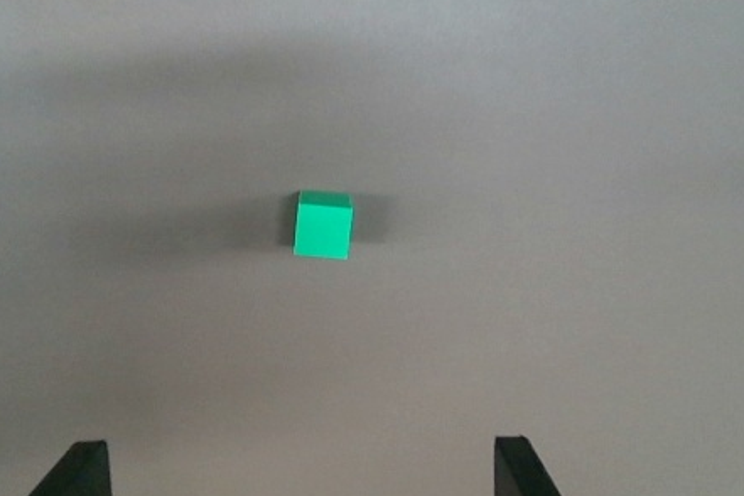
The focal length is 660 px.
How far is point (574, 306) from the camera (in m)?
0.482
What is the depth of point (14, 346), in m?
0.477
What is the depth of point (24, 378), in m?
0.485
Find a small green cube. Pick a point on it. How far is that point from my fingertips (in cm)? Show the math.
Where the fingertips would meet: at (303, 447), depth ≈ 16.4 cm
Small green cube: at (326, 215), depth ≈ 43.0 cm
Forward = object depth - fingertip depth = 43.0 - 16.4 = 26.6 cm
Right of the fingertips ≈ -0.3 cm
Down from the fingertips ≈ -5.6 cm
Total distance = √(forward² + right² + down²) = √(26.6² + (-0.3)² + (-5.6)²) = 27.2 cm
